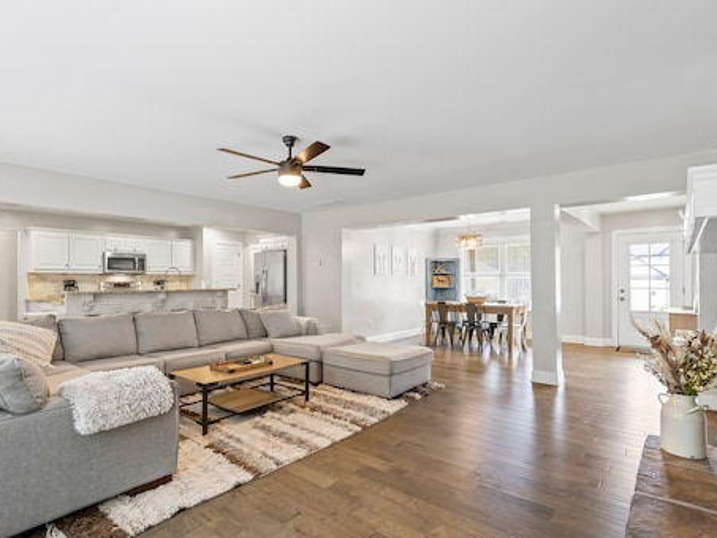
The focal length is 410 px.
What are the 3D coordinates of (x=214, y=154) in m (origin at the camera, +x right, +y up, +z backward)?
(-1.44, 1.13, -4.04)

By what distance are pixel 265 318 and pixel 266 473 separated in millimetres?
3039

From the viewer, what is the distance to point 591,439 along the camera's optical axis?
315cm

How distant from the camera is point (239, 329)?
201 inches

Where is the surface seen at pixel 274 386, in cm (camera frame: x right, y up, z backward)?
(-92, -128, -439)

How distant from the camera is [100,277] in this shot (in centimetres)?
721

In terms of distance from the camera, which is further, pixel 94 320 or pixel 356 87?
pixel 94 320

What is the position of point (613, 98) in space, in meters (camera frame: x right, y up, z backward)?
(1.75, 1.17, -2.91)

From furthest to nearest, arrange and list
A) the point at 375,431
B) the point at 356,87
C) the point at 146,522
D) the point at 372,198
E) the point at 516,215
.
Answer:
the point at 516,215 → the point at 372,198 → the point at 375,431 → the point at 356,87 → the point at 146,522

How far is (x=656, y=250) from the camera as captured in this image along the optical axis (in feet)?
23.0

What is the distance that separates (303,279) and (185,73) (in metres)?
5.17

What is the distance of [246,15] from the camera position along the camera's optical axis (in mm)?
1963

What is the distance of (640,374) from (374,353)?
3.47m

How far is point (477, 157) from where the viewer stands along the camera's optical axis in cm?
419

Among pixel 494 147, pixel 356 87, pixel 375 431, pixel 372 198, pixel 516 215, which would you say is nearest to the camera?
pixel 356 87

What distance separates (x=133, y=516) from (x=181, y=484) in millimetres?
339

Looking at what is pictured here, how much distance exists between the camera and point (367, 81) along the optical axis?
2.64 meters

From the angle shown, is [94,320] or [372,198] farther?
[372,198]

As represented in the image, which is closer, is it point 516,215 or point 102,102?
point 102,102

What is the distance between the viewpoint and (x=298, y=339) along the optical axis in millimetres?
5021

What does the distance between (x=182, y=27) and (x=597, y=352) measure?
285 inches

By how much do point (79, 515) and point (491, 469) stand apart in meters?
2.35

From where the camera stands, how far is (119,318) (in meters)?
4.20
